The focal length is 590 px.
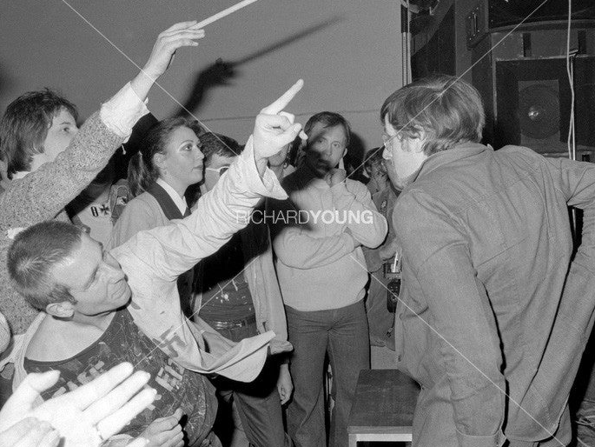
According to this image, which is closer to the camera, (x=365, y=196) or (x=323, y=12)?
(x=365, y=196)

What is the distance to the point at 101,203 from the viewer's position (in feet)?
9.33

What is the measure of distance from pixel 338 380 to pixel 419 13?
7.14ft

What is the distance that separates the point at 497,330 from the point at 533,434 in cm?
28

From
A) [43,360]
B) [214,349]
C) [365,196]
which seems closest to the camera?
[43,360]

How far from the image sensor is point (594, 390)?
2.44 meters

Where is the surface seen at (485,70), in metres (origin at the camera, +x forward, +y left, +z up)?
(2.40, -0.78, 0.63)

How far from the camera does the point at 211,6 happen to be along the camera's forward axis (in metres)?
4.83

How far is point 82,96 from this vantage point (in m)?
5.00

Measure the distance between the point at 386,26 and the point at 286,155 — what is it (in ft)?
8.71

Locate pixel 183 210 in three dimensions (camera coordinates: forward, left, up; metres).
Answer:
(2.05, 0.40, 0.05)

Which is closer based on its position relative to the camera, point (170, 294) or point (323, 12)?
point (170, 294)

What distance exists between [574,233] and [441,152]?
1436 millimetres

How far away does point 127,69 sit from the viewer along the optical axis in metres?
5.03

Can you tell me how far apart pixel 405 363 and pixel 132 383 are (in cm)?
82

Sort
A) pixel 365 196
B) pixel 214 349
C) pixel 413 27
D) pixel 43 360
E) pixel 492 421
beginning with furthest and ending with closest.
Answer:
1. pixel 413 27
2. pixel 365 196
3. pixel 214 349
4. pixel 43 360
5. pixel 492 421

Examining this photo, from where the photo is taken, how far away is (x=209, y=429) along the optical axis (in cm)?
145

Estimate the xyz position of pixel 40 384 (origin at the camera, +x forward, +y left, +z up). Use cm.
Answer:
(61, 27, -17)

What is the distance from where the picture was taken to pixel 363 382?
6.48 ft

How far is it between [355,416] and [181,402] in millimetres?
570

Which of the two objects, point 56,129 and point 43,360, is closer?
point 43,360

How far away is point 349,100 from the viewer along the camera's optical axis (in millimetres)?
4630

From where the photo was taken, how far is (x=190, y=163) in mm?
2074
